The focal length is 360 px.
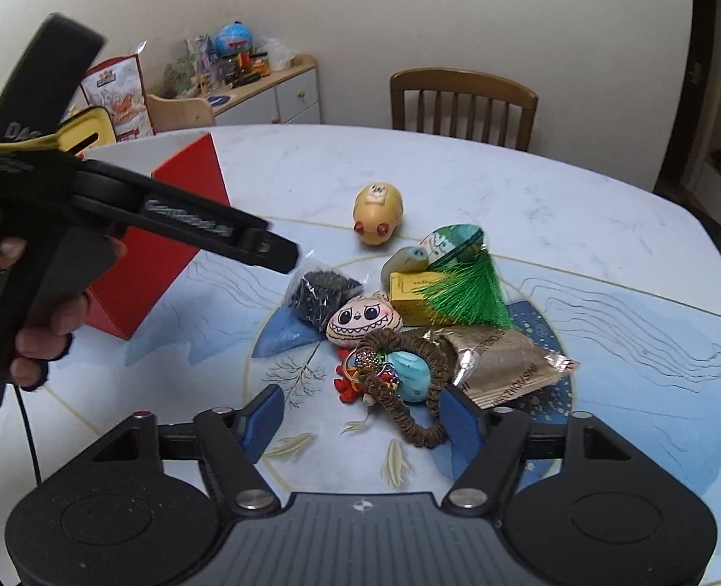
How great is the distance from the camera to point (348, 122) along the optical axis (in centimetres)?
123.6

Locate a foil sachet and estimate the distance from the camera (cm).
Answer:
(503, 364), 20.5 cm

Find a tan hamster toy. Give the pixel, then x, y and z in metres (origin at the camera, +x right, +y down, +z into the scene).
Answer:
[380, 213], at (0.018, -0.072, 0.327)

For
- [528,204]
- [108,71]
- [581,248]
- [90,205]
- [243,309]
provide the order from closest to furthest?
[90,205], [243,309], [581,248], [528,204], [108,71]

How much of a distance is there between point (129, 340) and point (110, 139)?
598 millimetres

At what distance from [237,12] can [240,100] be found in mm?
621

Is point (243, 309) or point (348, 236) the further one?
point (348, 236)

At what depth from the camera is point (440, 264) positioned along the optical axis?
0.273 meters

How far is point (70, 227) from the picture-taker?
11.2cm

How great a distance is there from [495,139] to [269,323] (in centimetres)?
102.8

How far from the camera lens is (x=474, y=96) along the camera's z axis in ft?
3.076

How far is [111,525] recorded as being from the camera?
0.128 ft

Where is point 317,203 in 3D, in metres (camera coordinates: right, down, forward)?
(-0.051, -0.105, 0.420)

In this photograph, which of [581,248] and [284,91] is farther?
[284,91]

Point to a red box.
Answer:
(166,243)

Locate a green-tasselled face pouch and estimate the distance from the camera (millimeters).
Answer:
(455,246), 265 millimeters

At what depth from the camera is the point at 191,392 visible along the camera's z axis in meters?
0.244

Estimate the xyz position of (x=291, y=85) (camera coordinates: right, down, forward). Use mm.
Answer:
(-214, -643, 984)

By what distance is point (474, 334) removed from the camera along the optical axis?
0.226m

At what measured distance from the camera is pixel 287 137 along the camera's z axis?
0.588 meters

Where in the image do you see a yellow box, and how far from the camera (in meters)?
(410, 293), 0.262 meters

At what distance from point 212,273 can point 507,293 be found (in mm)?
278

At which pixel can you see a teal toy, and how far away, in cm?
[414, 369], 22.0 cm
